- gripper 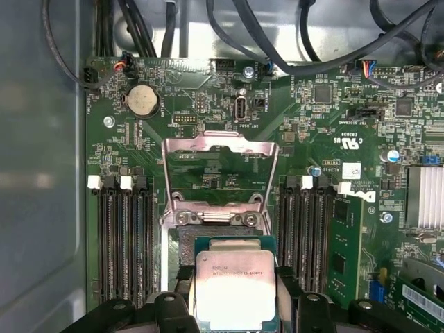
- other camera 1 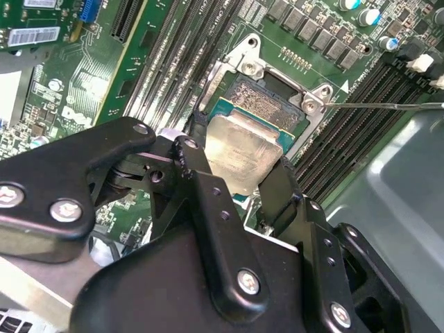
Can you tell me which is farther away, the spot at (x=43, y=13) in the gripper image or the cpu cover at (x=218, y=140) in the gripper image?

cpu cover at (x=218, y=140) in the gripper image

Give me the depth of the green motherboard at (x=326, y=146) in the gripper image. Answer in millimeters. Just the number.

191

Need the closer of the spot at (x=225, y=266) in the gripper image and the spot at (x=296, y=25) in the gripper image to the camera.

spot at (x=225, y=266) in the gripper image

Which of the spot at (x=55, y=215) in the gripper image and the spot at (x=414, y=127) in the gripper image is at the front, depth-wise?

spot at (x=55, y=215) in the gripper image

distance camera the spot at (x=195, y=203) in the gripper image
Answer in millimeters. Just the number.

185

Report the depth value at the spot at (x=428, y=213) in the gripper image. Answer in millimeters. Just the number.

186

